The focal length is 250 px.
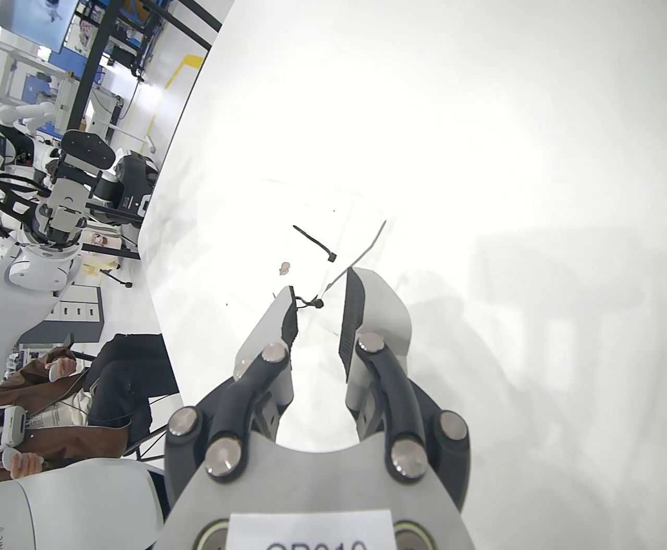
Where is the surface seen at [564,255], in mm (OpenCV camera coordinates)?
(109, -4, 109)

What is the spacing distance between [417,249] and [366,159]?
79 millimetres

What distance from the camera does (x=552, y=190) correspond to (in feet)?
0.38

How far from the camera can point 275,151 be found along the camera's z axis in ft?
0.83

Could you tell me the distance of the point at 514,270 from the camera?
12.1 cm

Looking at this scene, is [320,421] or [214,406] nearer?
[214,406]

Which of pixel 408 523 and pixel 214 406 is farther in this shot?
pixel 214 406

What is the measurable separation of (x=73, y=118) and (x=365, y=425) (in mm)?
986

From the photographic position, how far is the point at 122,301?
7.354 ft

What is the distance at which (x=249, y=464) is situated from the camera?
5.7 cm

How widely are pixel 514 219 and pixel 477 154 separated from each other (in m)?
0.04

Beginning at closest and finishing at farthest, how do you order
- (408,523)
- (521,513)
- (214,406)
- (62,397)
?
(408,523) < (214,406) < (521,513) < (62,397)

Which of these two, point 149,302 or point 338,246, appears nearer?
point 338,246

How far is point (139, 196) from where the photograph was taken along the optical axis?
1.79 m

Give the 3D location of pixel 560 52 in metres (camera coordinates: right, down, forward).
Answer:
(0.124, -0.112, 0.116)

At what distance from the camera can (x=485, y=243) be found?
130 millimetres

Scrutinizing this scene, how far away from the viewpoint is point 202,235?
32.9 centimetres

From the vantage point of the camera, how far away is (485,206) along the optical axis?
132 millimetres

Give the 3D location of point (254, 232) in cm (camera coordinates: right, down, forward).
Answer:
(-7.5, -3.4, 25.9)

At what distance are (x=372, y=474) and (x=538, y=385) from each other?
102mm

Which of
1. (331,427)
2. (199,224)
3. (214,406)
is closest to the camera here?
(214,406)

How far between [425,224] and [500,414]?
0.349 ft

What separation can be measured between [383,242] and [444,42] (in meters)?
0.14
